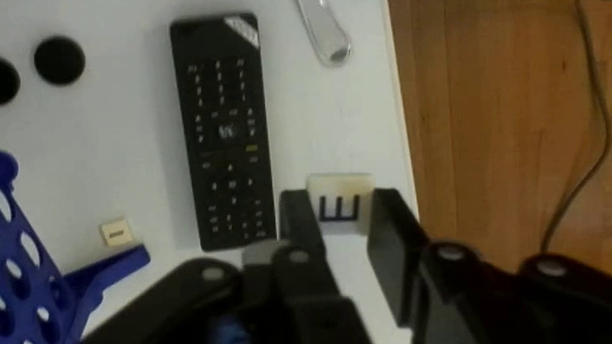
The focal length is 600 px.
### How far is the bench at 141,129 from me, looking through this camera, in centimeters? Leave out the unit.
40.1

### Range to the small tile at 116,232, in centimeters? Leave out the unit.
43.0

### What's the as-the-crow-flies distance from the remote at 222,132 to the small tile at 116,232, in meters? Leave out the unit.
0.118

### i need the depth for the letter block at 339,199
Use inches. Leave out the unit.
6.7

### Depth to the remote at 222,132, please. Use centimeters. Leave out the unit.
38.6

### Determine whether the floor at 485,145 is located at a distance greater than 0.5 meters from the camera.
Yes

